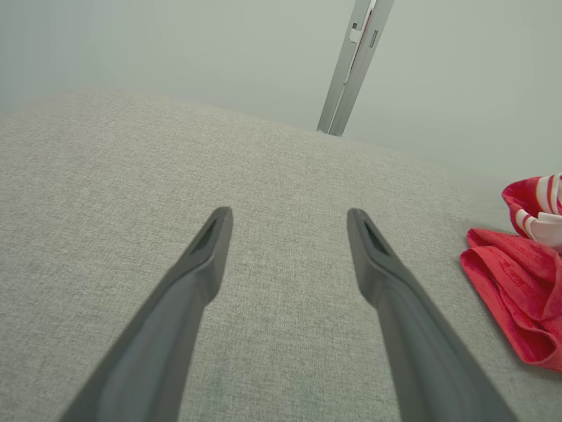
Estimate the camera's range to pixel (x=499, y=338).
20.9 cm.
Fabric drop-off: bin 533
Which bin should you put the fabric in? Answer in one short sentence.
The fabric should go in bin 533.
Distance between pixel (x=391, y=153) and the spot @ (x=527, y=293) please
27.0 cm.
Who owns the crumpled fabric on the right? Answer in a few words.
Can't tell from the photo.
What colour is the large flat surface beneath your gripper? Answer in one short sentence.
The surface is grey.
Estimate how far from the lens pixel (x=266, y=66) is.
68.0 cm.
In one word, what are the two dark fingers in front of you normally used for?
Gripping
